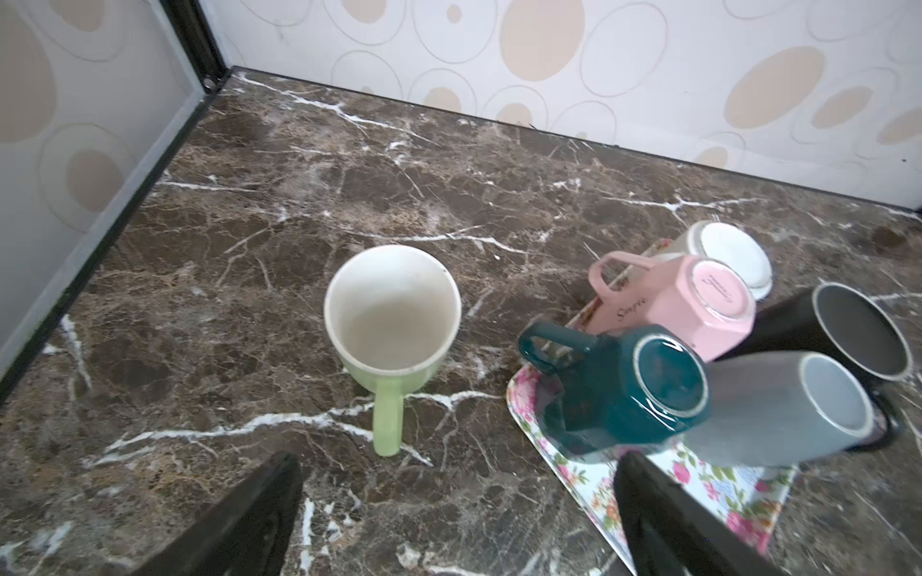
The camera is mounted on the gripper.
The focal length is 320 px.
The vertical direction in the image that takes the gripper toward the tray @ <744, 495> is down.
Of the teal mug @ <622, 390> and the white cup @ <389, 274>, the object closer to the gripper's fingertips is the teal mug.
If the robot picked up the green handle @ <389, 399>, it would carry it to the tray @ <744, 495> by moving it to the right in the frame.
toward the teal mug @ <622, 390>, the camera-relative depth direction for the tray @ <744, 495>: closer
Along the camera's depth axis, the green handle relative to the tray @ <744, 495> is closer.
